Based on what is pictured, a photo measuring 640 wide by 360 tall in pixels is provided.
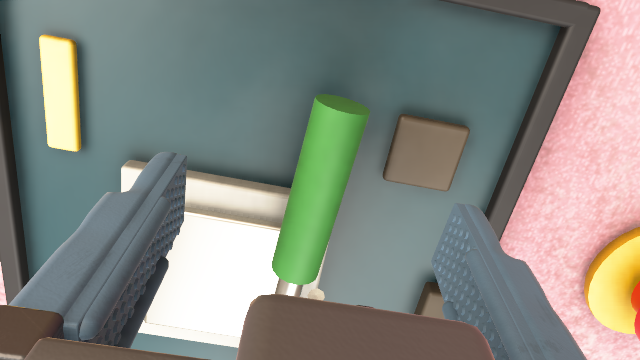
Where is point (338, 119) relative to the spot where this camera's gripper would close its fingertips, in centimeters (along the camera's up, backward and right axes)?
(3.3, 0.0, 0.8)

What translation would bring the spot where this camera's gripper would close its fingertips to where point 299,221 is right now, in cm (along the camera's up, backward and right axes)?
(-0.6, -1.9, -0.7)

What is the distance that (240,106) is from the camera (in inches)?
7.54

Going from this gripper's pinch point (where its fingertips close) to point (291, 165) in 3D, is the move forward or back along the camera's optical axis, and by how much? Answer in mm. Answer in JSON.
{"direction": "forward", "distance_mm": 45}

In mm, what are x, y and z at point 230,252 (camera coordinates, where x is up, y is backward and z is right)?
(-34, -206, -42)

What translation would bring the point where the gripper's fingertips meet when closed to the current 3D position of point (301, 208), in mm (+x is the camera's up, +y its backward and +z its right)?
(0, -17, -6)

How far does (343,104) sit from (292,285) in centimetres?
8.5

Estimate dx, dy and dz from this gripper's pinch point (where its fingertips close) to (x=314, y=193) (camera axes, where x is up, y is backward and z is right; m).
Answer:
(0.006, -0.013, -0.001)

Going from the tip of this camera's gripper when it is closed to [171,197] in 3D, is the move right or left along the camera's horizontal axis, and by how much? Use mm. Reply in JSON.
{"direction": "left", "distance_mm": 45}

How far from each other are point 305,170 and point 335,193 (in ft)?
0.05

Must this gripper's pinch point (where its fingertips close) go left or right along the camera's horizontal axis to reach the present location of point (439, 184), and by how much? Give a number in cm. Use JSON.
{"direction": "right", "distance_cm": 5.6}

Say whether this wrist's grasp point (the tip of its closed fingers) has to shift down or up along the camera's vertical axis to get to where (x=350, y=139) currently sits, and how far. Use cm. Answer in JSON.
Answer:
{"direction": "up", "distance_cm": 2.7}

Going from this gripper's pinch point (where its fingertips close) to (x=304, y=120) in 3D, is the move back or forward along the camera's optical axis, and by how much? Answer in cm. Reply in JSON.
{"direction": "forward", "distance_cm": 3.6}

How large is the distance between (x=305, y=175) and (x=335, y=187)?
1.3 cm

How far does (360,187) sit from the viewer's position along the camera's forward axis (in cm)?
20.8

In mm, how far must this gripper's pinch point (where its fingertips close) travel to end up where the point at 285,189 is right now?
50

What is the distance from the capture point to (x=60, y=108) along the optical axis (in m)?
0.19

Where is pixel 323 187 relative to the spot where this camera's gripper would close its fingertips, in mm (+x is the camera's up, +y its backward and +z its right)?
(9, -11, 2)

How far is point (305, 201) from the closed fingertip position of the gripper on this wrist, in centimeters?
1.6

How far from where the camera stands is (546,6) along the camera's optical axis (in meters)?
0.17
